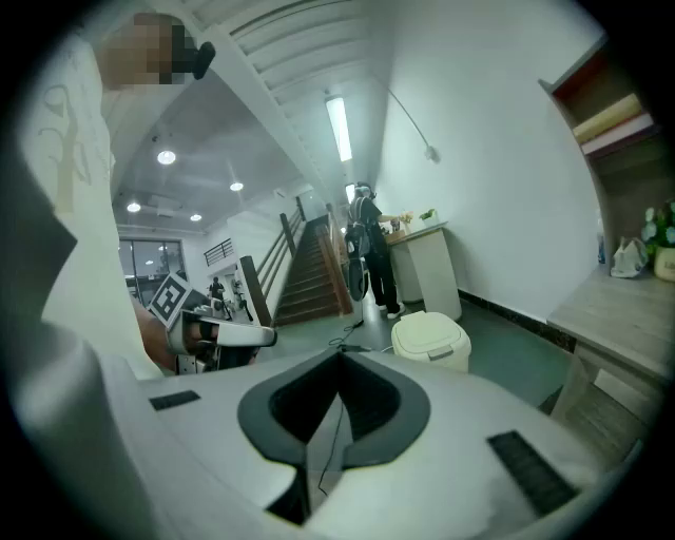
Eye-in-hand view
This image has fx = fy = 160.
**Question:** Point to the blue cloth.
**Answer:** not in frame

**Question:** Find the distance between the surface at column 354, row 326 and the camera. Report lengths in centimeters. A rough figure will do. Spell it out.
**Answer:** one hundred seventy-two centimetres

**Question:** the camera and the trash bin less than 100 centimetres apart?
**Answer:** yes

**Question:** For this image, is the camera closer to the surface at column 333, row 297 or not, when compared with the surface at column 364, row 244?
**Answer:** no

